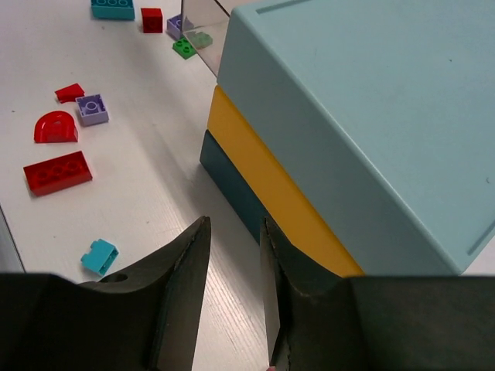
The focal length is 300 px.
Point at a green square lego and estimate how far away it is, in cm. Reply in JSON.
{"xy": [181, 46], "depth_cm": 49.5}
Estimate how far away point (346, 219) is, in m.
0.23
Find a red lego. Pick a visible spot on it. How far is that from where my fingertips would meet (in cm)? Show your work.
Where the fingertips would meet: at (234, 223), depth: about 14.9 cm
Red lego: at (52, 175), depth: about 34.9 cm
Forward = object depth - fingertip depth = 34.9 - 14.9 = 20.0 cm
Right of the fingertips: about -22.1 cm
Down from the fingertips: about -3.3 cm
Distance = sqrt(forward^2 + right^2 + down^2) = sqrt(20.0^2 + (-22.1)^2 + (-3.3)^2) = 30.0 cm
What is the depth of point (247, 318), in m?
0.36
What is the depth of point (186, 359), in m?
0.10
